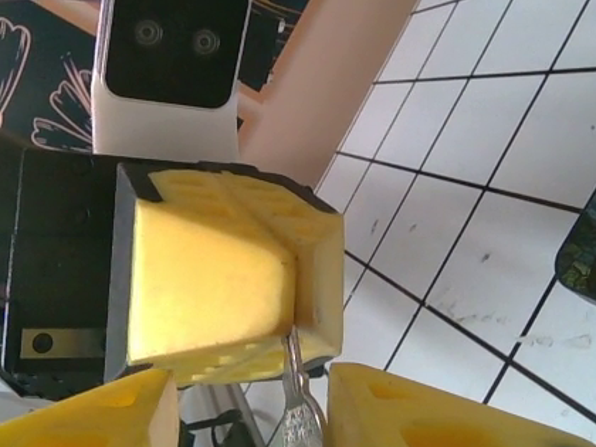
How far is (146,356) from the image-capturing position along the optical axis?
11.2 cm

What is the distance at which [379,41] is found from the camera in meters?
0.760

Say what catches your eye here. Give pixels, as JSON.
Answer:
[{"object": "small silver key", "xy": [302, 417]}]

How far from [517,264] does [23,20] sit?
0.608 metres

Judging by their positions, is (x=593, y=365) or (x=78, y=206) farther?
(x=593, y=365)

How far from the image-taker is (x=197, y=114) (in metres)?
0.175

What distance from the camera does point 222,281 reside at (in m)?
0.107

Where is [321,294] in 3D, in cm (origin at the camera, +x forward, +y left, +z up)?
(11.4, -0.4, -1.4)

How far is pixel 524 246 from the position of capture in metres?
0.385

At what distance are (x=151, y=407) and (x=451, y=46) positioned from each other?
0.580 metres

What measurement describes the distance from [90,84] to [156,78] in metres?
0.572

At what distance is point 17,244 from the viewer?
153 mm

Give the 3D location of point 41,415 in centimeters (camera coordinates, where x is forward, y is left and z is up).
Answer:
(7.2, 3.4, -2.5)

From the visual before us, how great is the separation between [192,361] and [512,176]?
1.189 feet

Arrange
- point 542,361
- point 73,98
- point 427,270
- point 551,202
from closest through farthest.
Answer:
1. point 542,361
2. point 551,202
3. point 427,270
4. point 73,98

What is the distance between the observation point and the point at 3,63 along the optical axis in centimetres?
64.4

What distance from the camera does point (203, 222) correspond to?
0.110 meters

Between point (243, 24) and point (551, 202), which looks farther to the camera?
point (551, 202)
